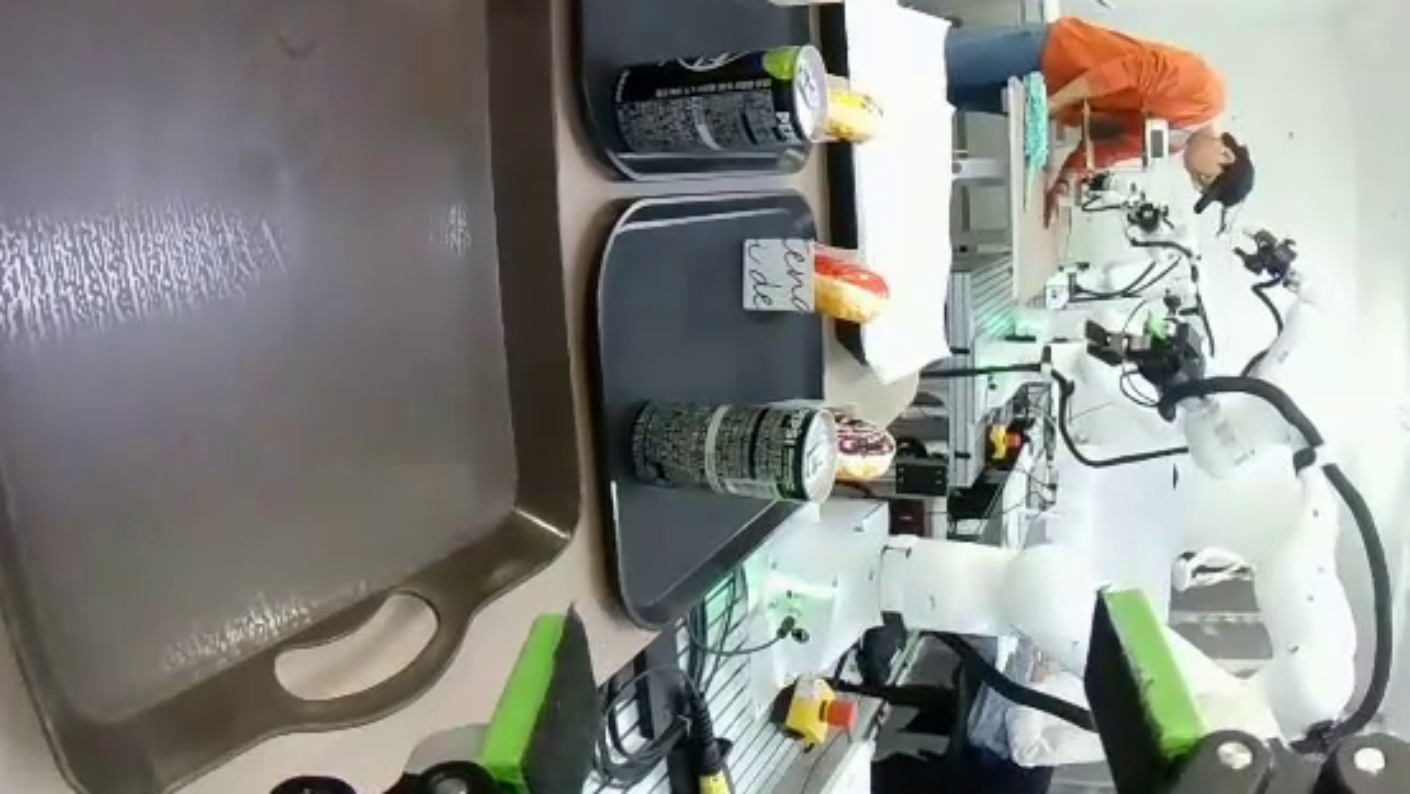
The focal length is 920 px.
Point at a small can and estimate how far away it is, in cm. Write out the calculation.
Pixel: (726, 449)
Edges: (631, 448), (838, 453)
Size in pixels = sqrt((838 - 631)^2 + (453 - 448)^2) = 207 px
True size ≈ 11.8 cm
Depth = focal length * true size / size in pixels = 920 * 11.8 / 207 = 52.4 cm
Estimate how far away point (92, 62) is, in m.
0.223
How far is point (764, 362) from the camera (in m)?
0.706
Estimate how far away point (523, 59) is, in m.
0.405
